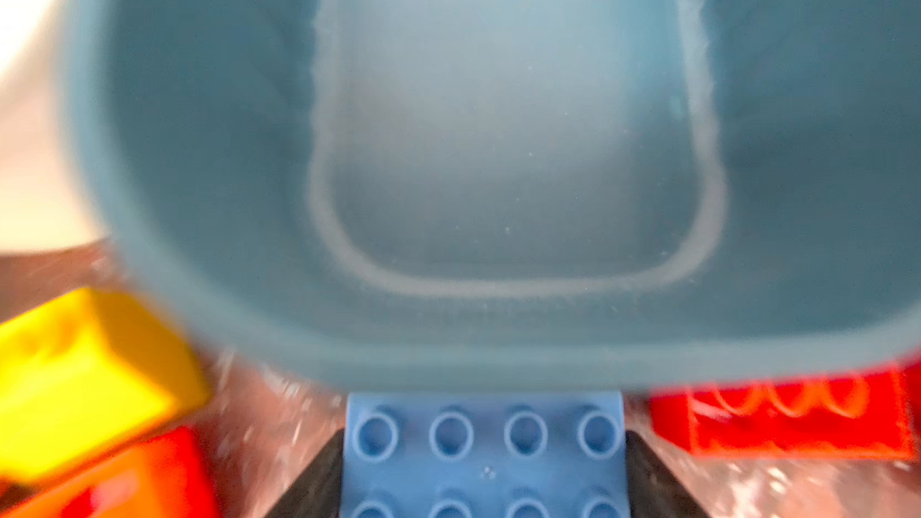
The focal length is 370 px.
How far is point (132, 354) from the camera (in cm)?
8.8
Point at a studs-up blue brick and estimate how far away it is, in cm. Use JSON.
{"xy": [489, 474], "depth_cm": 7.1}
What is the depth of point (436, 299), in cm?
11.2
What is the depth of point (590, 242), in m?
0.121
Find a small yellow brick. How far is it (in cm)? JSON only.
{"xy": [82, 374], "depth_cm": 8.2}
